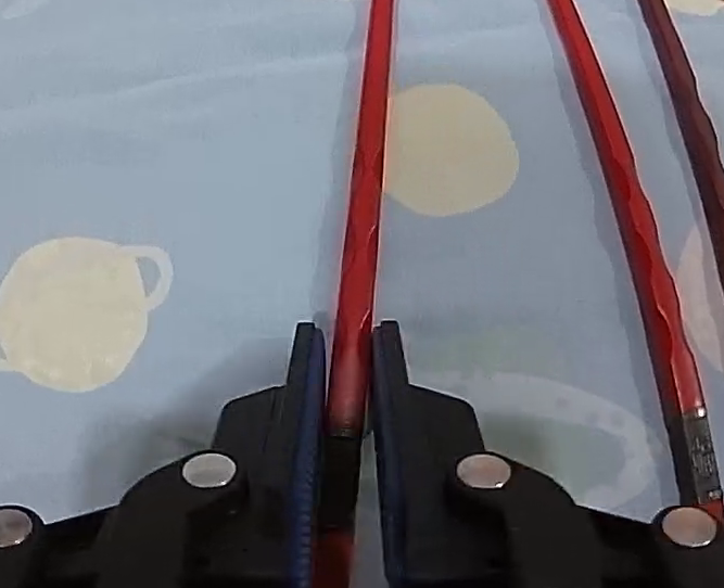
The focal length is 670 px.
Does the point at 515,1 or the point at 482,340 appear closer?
the point at 482,340

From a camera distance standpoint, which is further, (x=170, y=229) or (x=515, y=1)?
(x=515, y=1)

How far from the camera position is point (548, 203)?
14.5 centimetres

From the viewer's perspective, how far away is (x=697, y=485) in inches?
4.91

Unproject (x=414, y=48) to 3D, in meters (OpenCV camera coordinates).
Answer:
(0.013, -0.060, 0.156)

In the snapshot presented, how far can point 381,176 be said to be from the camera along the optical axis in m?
0.14

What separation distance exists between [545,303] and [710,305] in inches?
1.62

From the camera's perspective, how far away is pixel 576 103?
0.15 meters

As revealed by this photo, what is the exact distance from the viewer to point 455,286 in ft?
0.45

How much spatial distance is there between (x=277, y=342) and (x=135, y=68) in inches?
3.03

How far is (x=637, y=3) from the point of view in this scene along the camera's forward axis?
0.17 metres

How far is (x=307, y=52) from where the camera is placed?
15.5cm

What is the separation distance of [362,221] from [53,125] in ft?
0.26

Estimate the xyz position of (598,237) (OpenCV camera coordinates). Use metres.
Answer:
(0.053, -0.011, 0.143)

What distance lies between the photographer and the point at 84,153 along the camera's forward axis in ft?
0.47

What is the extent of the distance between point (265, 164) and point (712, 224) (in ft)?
0.35

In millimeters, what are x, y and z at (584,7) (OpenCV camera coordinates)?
(62, -77, 164)

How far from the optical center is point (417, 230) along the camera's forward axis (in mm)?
142

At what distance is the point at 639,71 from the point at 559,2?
0.093 feet

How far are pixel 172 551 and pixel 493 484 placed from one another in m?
0.04

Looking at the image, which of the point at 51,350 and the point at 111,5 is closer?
the point at 51,350
